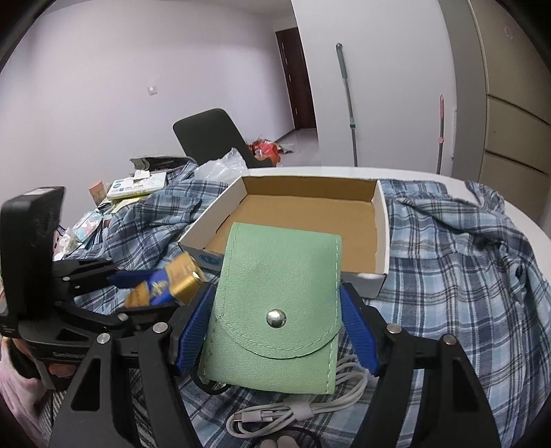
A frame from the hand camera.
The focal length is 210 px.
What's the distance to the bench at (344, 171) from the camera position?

Its depth is about 436 mm.

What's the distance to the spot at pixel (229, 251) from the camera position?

Its depth is about 121 mm.

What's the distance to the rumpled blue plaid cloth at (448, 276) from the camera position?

Its depth is about 173 mm.

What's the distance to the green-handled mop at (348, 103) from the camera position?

Its depth is about 1079 mm.

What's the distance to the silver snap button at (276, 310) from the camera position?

Its depth is about 103 mm.

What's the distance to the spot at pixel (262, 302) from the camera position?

Its depth is about 106 mm.

